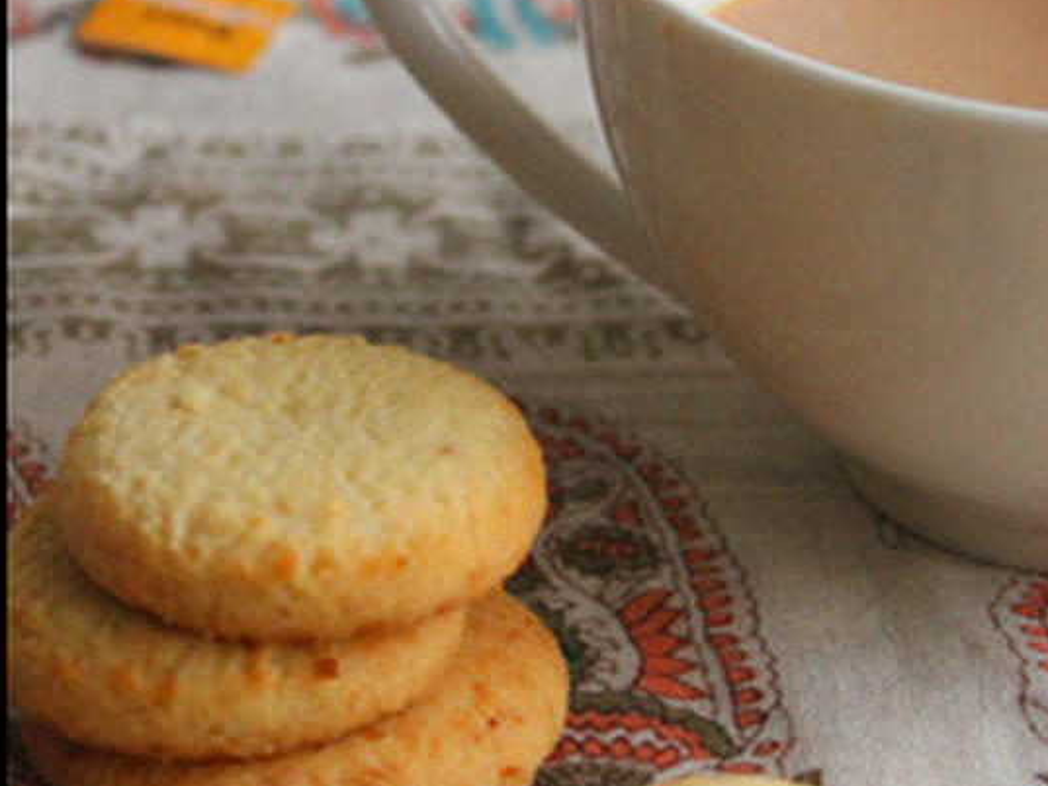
> Depth estimate for the cup rim @ <829, 69>, please.
Around 319 mm.
> Which is nearer in depth, the round butter cookie @ <347, 773> or the chai tea @ <1015, 18>?
Looks like the round butter cookie.
